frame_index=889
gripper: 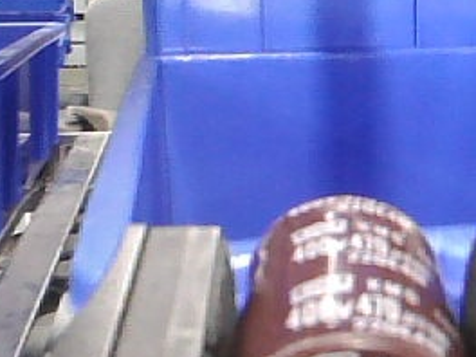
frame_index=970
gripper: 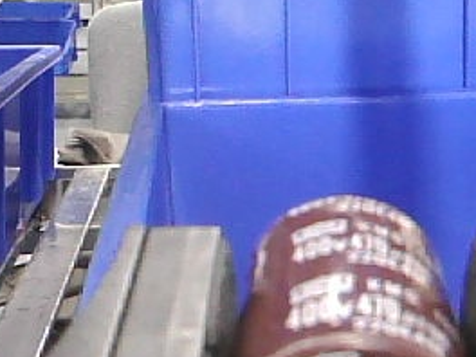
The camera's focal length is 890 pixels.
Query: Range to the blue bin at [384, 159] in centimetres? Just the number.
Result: 63.0
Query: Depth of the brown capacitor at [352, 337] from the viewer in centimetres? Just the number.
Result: 9.9
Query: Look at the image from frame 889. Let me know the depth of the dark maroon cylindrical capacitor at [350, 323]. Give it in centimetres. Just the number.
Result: 10.0
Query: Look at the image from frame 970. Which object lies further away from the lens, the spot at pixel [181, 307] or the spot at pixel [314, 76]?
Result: spot at pixel [314, 76]
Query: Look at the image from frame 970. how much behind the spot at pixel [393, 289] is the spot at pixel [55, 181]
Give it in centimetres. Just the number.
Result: 105.8
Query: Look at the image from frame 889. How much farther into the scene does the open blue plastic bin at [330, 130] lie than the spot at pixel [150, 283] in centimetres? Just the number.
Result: 61.2
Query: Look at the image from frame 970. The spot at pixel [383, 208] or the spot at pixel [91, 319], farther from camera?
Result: spot at pixel [383, 208]
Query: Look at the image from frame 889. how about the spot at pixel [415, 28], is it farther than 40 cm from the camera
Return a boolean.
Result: true
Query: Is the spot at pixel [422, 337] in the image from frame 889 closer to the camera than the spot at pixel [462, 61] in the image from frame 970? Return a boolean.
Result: true
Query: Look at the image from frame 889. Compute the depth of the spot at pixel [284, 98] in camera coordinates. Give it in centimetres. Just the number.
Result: 70.8
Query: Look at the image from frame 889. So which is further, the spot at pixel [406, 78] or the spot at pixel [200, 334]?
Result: spot at pixel [406, 78]
